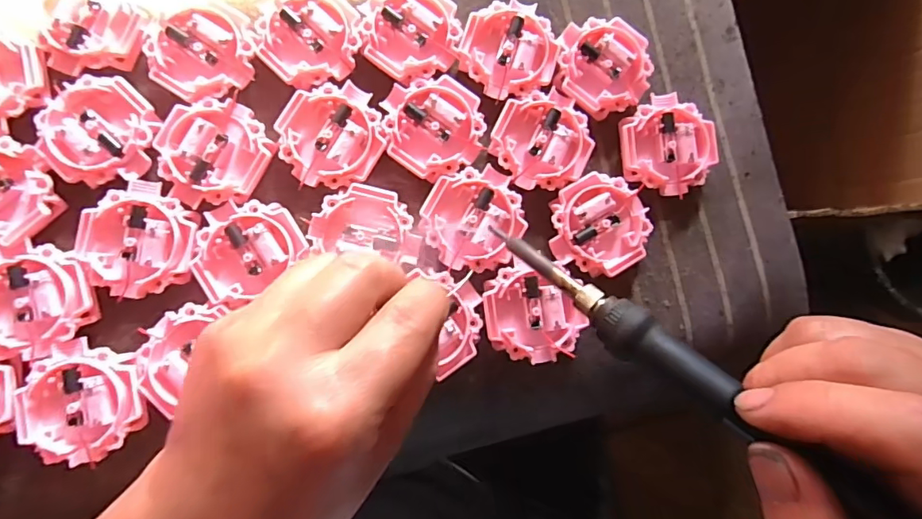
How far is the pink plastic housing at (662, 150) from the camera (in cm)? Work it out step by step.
Opposite edges: (672, 92), (672, 196)
Actual size ≈ 5.8 cm
Size in the image = 196 - 92 = 104 px
Focal length ≈ 500 px
Depth = focal length × actual size / size in the image = 500 × 5.8 / 104 = 27.9 cm
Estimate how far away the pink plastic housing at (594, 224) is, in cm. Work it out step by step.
Opposite edges: (596, 171), (596, 276)
Actual size ≈ 5.6 cm
Size in the image = 276 - 171 = 105 px
Depth = focal length × actual size / size in the image = 500 × 5.6 / 105 = 26.7 cm
